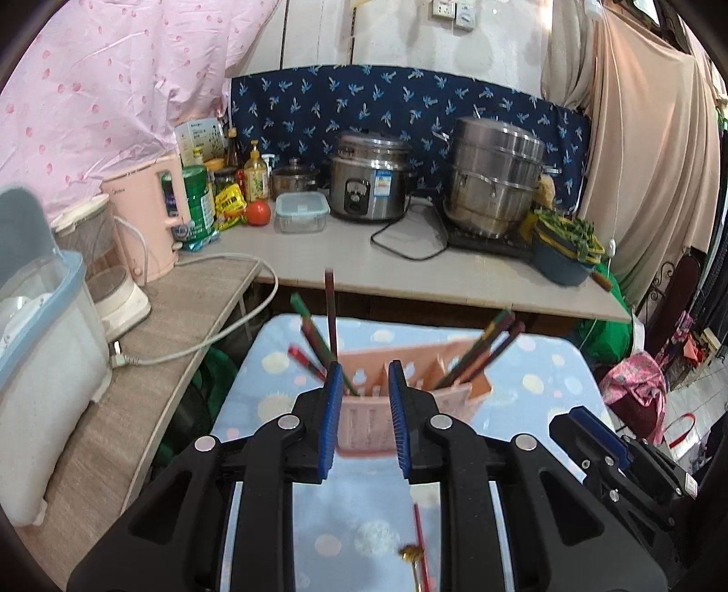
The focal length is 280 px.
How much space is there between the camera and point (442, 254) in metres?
0.72

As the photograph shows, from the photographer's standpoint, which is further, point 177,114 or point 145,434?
point 177,114

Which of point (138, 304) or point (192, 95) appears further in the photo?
point (192, 95)

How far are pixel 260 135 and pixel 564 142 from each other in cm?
120.1

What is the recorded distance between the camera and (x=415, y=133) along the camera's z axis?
0.89 metres

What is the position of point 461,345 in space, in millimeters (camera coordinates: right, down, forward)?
(114, 60, 314)

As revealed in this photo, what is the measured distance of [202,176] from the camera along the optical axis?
1.830 feet

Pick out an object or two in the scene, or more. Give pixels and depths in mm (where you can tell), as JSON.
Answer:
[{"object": "blue dotted cloth", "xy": [546, 378], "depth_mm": 432}, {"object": "plastic bin", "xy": [41, 342]}, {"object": "clear lidded box", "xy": [300, 212]}, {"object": "rice cooker", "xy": [369, 182], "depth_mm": 733}, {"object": "counter", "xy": [455, 273], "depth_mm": 645}, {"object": "white cable", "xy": [219, 337]}]

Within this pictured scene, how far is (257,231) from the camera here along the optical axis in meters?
0.74

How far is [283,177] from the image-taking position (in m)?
0.88

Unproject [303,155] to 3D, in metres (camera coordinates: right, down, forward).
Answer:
(-0.246, -0.558, 0.997)

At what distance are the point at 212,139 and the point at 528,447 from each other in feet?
3.81

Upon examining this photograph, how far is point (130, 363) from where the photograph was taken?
0.31 metres

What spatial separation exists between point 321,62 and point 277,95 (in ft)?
0.75

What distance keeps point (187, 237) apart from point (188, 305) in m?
0.28

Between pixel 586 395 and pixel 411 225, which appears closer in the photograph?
pixel 586 395

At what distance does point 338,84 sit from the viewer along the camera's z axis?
0.79 metres

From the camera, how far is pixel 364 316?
2.401 feet
